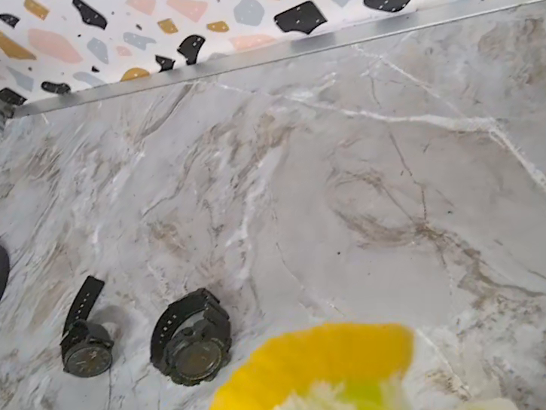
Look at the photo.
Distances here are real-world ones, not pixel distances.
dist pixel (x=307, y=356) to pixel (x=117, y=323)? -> about 47.2 cm
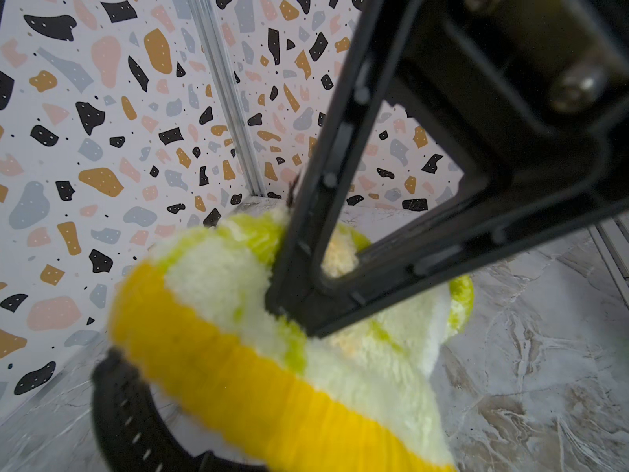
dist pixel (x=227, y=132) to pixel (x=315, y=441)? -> about 72.5 cm
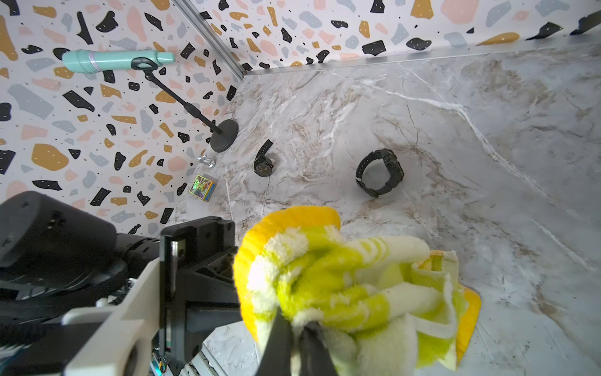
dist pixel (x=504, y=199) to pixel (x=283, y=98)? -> about 54.8 cm
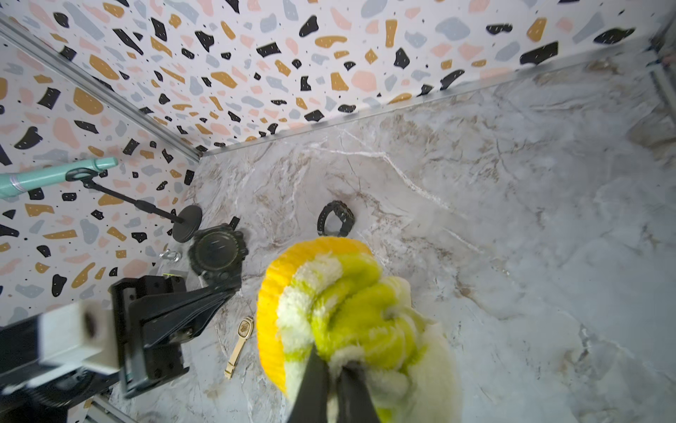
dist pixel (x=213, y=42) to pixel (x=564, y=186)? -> about 71.1 cm
